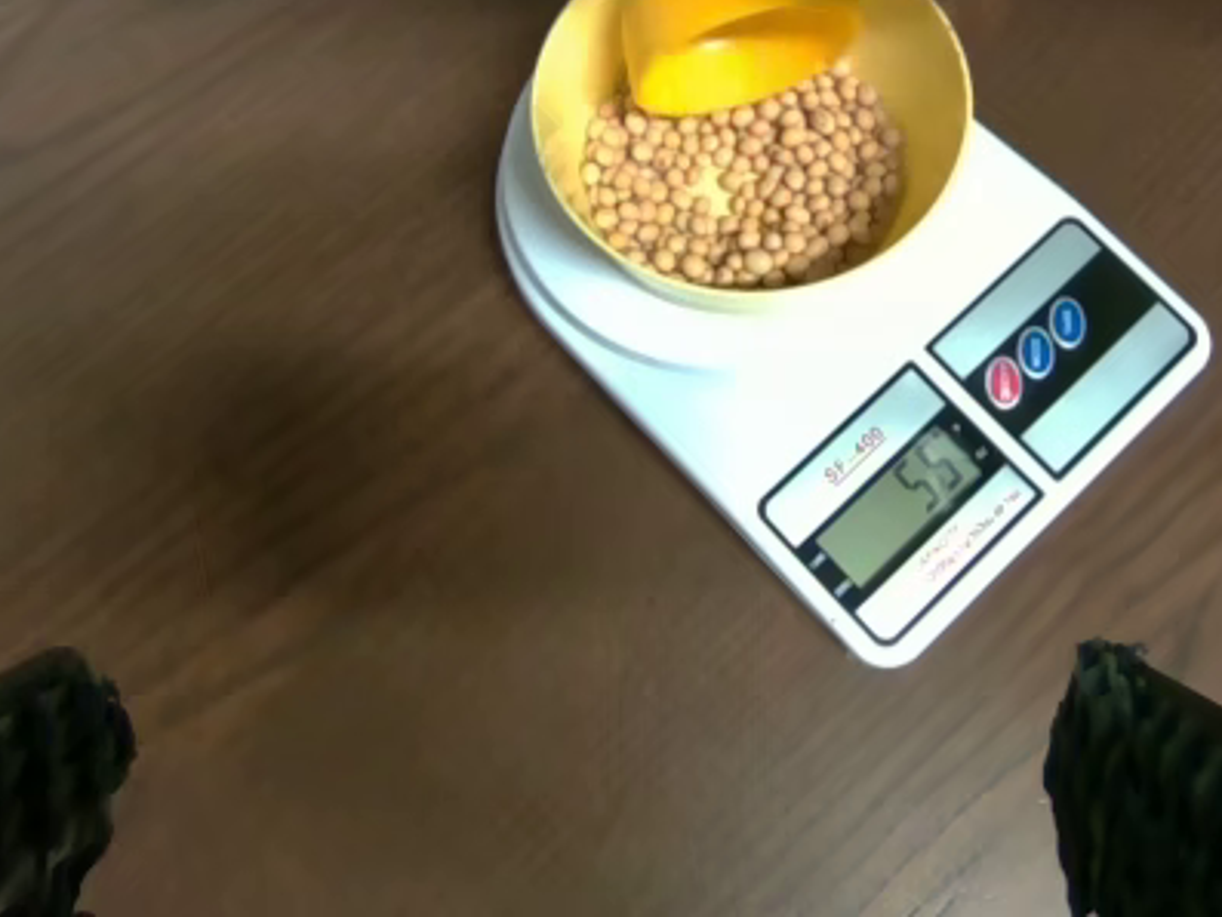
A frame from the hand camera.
On the screen, which way vertically is the pale-yellow bowl located at column 906, row 53 from the display? Up or down?
up
For the pale-yellow bowl located at column 906, row 53 to reach the location of the white digital scale located at column 891, row 426, what distances along the camera's left/right, up/down and forward/back are needed?
0.1 inches to the left, 4.3 inches down, 0.4 inches forward
Based on the image, is the display less than 1.7 inches across? Yes or no?
yes
